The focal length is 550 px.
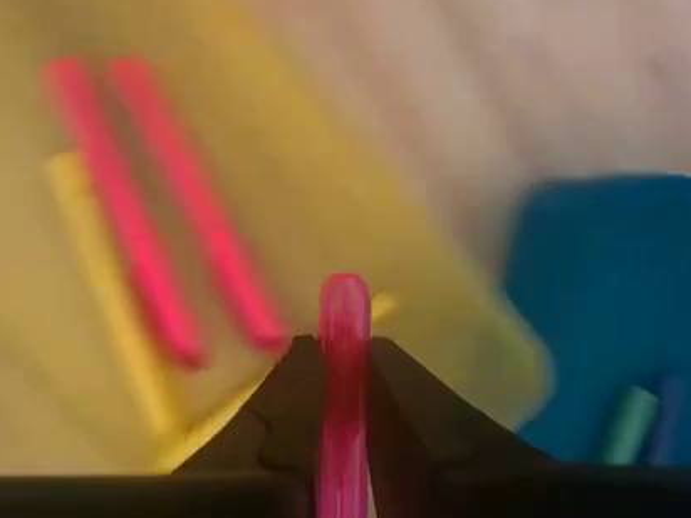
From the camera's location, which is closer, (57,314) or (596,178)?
(57,314)

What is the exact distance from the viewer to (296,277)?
0.241 m

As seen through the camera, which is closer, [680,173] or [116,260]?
[116,260]

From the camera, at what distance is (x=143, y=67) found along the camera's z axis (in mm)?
209

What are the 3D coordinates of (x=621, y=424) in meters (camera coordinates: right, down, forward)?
(0.135, 0.082, 0.280)

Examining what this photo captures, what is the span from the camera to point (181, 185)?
0.727 feet

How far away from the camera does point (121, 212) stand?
219mm

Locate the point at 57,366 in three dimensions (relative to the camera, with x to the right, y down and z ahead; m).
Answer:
(-0.130, 0.048, 0.230)

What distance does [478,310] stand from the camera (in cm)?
25.9

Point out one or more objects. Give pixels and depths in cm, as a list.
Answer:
- green marker (628, 426): 27.8 cm
- yellow marker (111, 284): 22.6 cm
- pink marker (342, 404): 9.8 cm

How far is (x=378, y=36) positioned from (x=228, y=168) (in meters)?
0.081

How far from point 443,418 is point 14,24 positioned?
219mm

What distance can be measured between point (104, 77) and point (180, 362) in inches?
4.92

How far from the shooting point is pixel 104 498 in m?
0.033

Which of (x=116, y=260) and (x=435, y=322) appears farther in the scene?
(x=435, y=322)

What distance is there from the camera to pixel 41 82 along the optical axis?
0.668ft

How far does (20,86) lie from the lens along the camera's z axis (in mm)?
203

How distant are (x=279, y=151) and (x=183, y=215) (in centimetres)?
4.9
